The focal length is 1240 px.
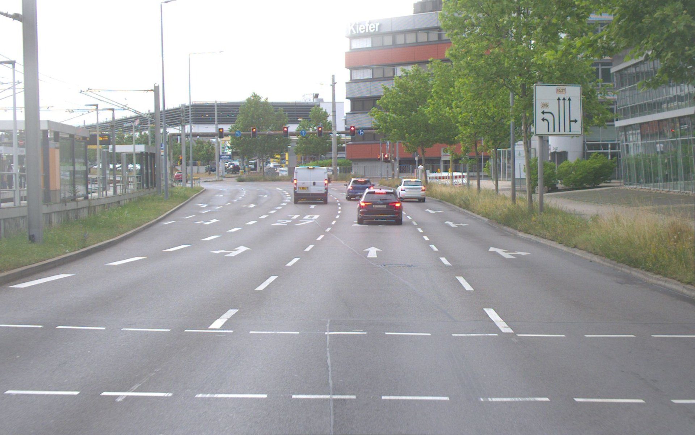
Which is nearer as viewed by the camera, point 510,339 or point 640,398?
point 640,398

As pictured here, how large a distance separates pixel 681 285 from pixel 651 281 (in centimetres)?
185

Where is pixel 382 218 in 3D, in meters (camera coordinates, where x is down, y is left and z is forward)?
(0.20, -1.47, 48.55)

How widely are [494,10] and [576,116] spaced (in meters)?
5.39

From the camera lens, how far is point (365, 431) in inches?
314

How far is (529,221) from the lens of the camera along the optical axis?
146ft

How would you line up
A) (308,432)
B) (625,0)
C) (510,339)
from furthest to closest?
(625,0)
(510,339)
(308,432)

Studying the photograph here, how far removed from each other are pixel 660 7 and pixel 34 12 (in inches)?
567

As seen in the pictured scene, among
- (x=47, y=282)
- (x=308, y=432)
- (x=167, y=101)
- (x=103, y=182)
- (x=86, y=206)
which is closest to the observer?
(x=308, y=432)

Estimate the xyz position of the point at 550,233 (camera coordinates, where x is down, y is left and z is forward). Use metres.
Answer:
(0.58, -5.99, 36.12)

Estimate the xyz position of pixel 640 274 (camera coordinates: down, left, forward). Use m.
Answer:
(1.10, -5.40, 22.66)

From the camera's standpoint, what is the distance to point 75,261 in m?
24.3

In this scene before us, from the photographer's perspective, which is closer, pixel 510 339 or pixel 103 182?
pixel 510 339

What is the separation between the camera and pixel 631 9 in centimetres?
2293

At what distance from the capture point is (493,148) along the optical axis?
249 ft

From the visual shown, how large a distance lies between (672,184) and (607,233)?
41.6m

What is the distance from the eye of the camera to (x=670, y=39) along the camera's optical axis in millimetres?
20666

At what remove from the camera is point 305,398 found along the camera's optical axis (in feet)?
30.9

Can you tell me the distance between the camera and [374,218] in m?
48.4

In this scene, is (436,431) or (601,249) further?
(601,249)

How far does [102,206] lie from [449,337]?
1459 inches

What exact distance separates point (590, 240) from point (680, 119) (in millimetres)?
40252

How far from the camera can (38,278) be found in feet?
66.4
